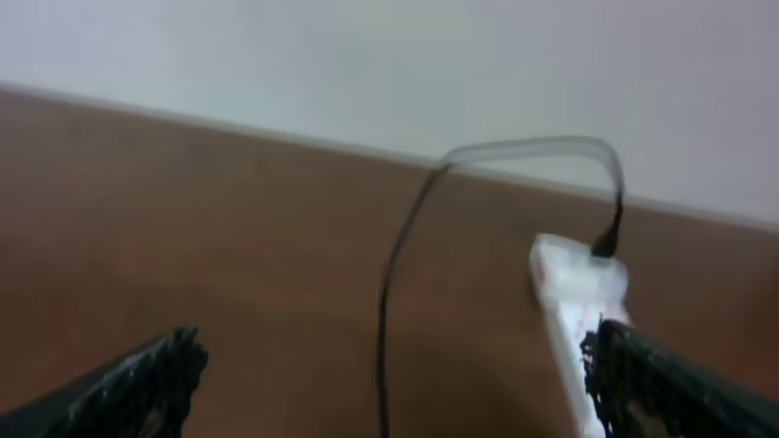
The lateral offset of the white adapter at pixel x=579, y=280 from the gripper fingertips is 0.155 meters right.
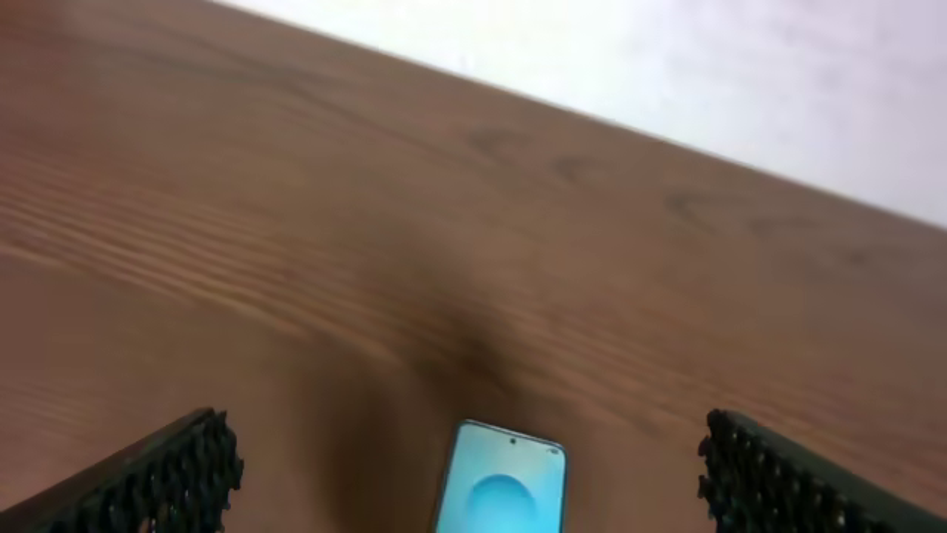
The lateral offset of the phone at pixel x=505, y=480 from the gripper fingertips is 0.016 meters right.
